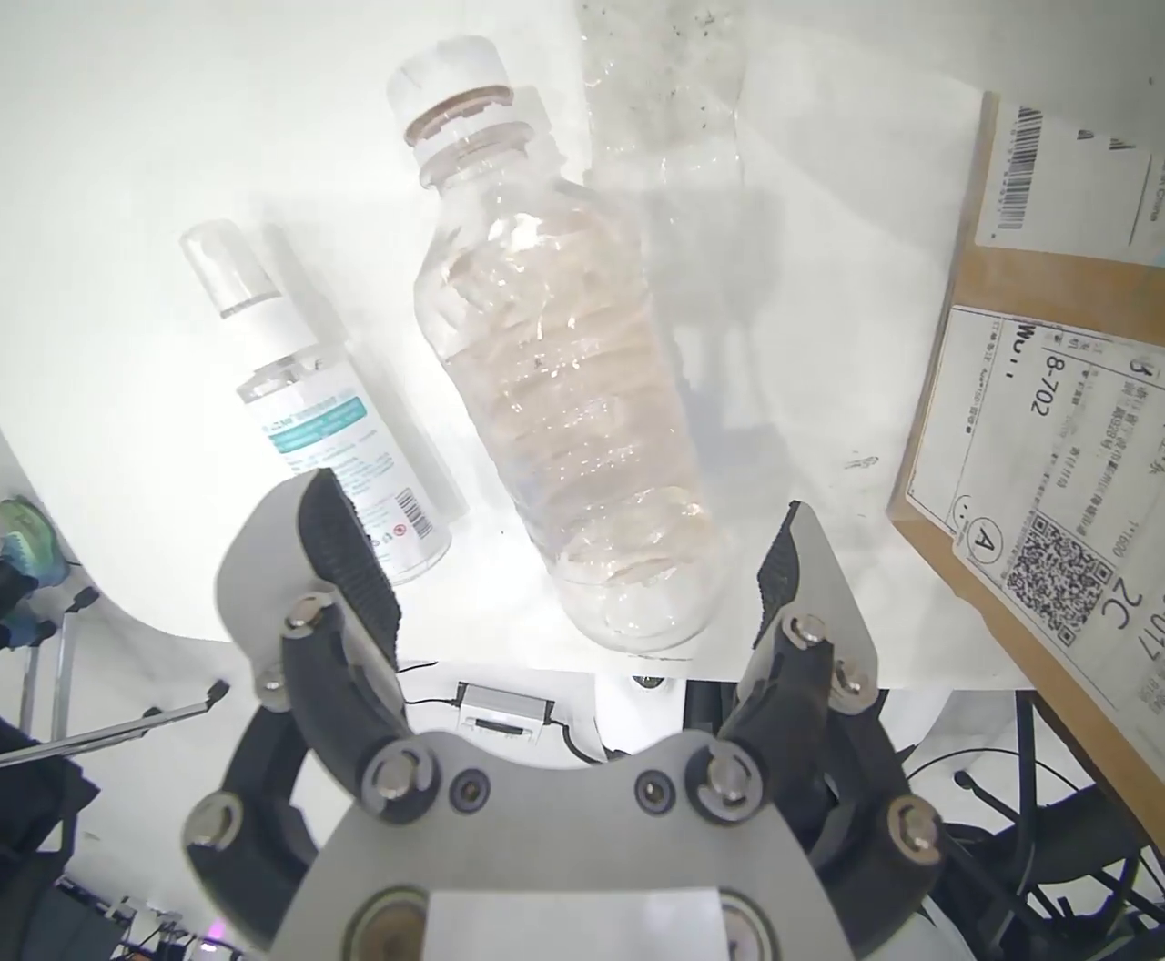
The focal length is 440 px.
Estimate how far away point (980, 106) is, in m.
0.113
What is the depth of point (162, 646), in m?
1.308
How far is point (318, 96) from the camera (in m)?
0.129
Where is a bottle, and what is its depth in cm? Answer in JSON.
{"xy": [305, 395], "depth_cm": 14.9}
